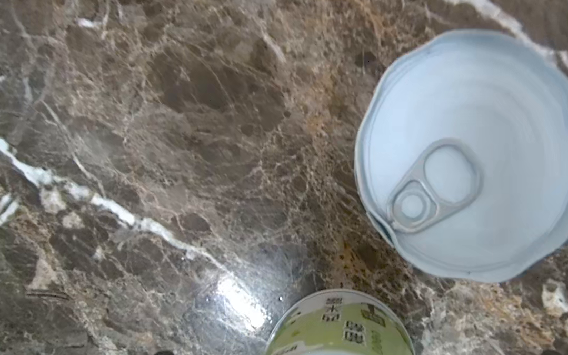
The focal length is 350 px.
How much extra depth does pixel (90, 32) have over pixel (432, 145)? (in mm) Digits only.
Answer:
94
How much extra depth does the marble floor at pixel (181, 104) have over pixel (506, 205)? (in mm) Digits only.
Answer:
88
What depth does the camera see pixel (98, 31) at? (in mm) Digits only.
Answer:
199
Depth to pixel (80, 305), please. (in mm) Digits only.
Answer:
199
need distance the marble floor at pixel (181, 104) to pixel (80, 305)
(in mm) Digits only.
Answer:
105
